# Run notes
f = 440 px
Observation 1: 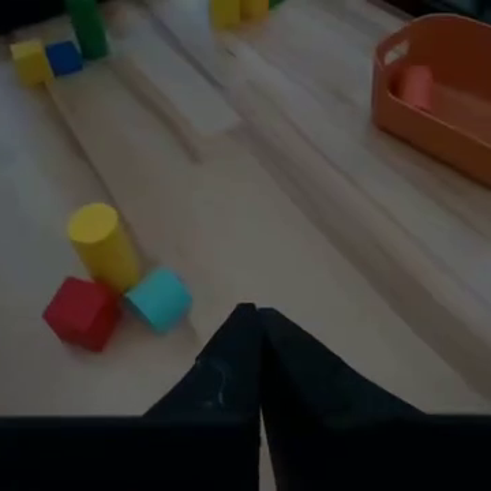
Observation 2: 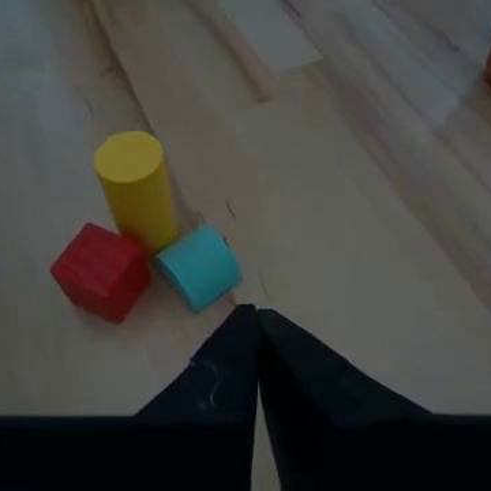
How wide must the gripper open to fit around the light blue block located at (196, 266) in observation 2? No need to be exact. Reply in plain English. Edge to edge, the light blue block located at (196, 266) in observation 2 spans 31 mm.
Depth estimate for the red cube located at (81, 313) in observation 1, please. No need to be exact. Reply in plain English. By my estimate, the red cube located at (81, 313) in observation 1 is 250 mm from the camera.
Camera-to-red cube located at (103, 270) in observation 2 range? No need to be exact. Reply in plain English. The red cube located at (103, 270) in observation 2 has a depth from the camera of 191 mm.
